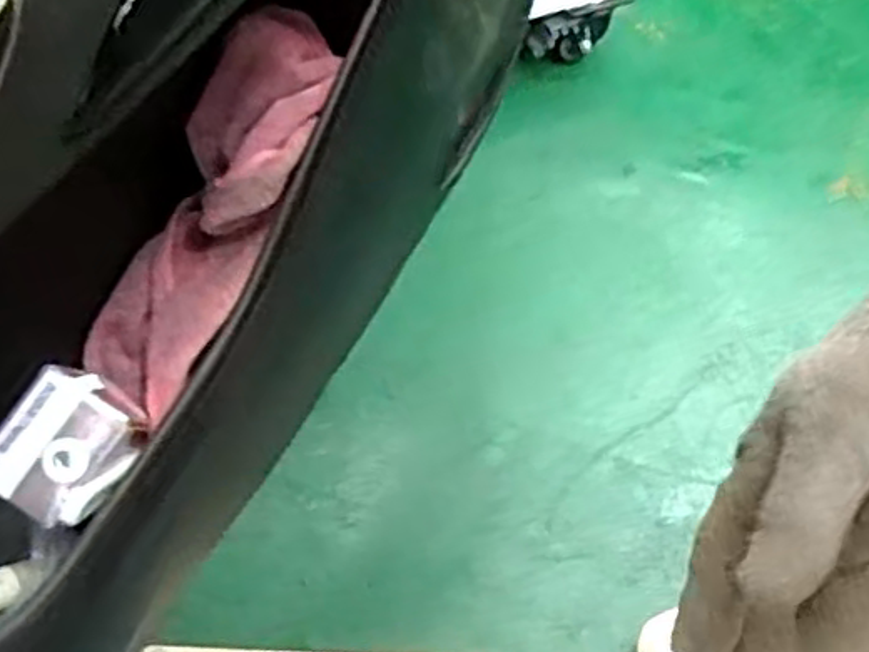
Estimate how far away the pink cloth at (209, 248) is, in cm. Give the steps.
Edges: (303, 13), (119, 408)
True size ≈ 19.1 cm
Apparent size = √((303 − 119)² + (408 − 13)²) = 436 px
Focal length ≈ 980 px
Distance from the camera = focal length × true size ÷ apparent size = 980 × 19.1 ÷ 436 = 42.9 cm
